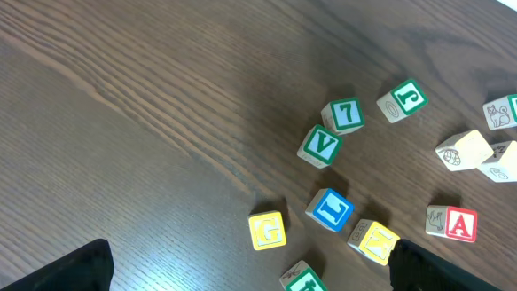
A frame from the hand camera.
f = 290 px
<question>How far is the pale wooden cube at (507,110) from the end of the gripper fingers, in cm? A rough figure will do. Just the number.</question>
<answer>34</answer>
<question>How much more forward travel do the fingers need to be level with the yellow cube at (265,222), in cm? A rough figure will do. Just the number.</question>
<answer>14</answer>
<question>Operator question: is the yellow cube at (265,222) to the gripper's left in this view? Reply YES or NO.</question>
<answer>NO.</answer>
